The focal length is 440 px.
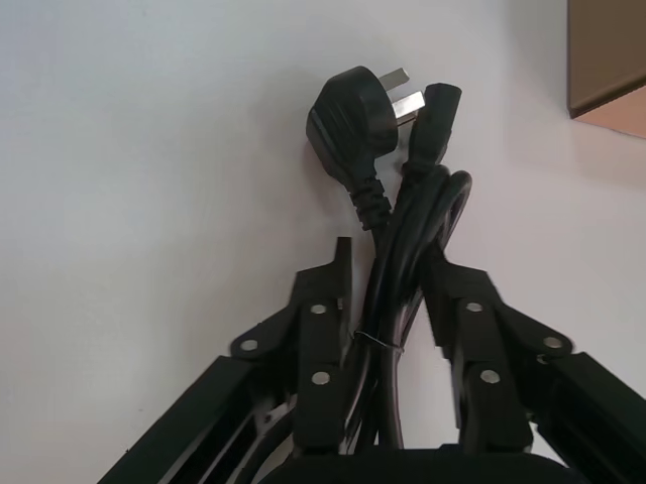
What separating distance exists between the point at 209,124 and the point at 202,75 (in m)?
0.019

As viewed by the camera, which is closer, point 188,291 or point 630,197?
point 188,291

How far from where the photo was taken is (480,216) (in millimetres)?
196

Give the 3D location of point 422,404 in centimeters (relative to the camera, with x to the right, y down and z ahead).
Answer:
(4.1, 6.8, 17.8)

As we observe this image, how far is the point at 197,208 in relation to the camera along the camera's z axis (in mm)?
165

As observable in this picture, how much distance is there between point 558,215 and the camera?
0.208 meters

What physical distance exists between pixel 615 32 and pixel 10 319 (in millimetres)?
263

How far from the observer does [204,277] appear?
16.3 cm

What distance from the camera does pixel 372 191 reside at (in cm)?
15.5

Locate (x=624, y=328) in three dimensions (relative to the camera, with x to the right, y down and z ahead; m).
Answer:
(0.154, 0.044, 0.210)

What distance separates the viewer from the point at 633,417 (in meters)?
0.069

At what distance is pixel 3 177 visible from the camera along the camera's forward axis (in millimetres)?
150

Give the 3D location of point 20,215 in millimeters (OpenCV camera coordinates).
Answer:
(-96, -9, 150)

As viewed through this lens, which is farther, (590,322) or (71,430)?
(590,322)

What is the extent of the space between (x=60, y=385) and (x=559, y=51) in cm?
26.5

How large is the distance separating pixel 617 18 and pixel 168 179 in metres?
0.207

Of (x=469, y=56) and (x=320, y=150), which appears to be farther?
(x=469, y=56)

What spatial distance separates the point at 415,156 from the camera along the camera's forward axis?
15.6 cm

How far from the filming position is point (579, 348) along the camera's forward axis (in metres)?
0.202

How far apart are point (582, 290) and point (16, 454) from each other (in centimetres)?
23.4
